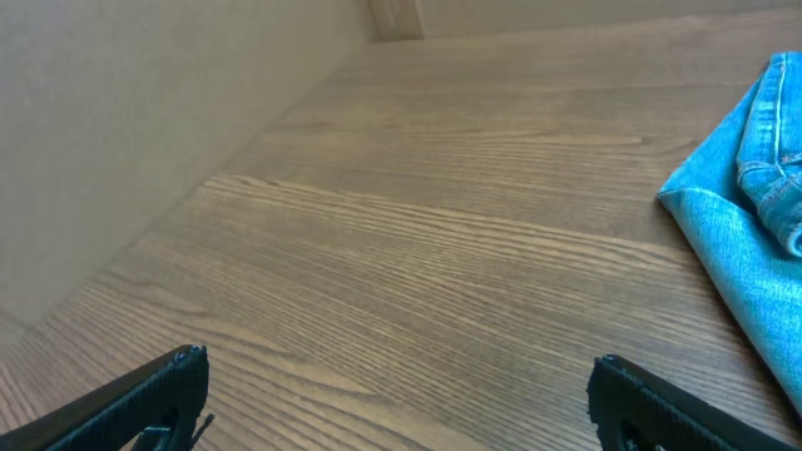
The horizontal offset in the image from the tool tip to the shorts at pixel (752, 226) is 196 millimeters to the right.
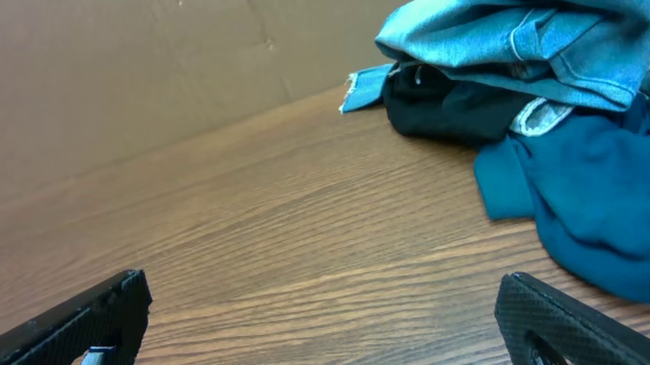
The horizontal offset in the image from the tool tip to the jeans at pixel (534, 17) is 163 millimeters to the right.
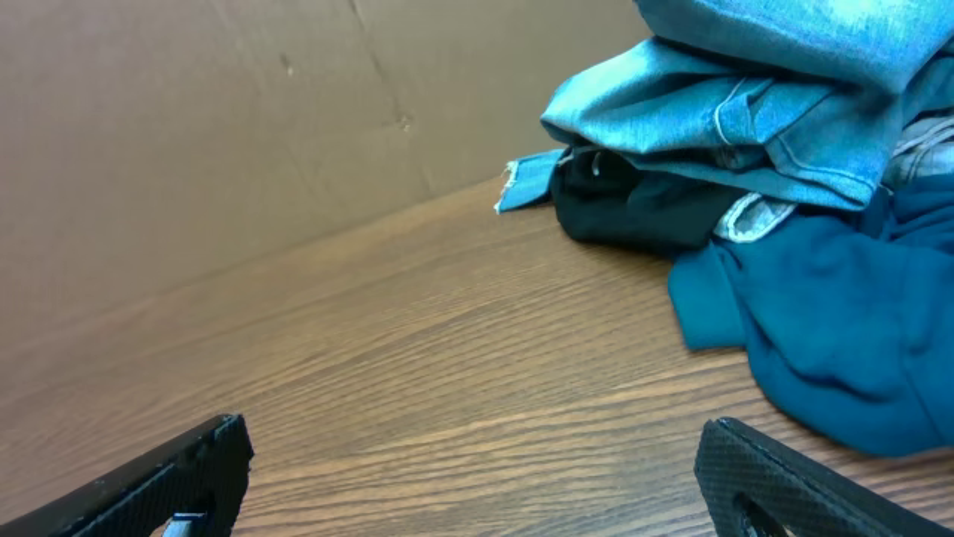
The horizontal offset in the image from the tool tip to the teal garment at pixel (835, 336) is 178 millimeters to the right.
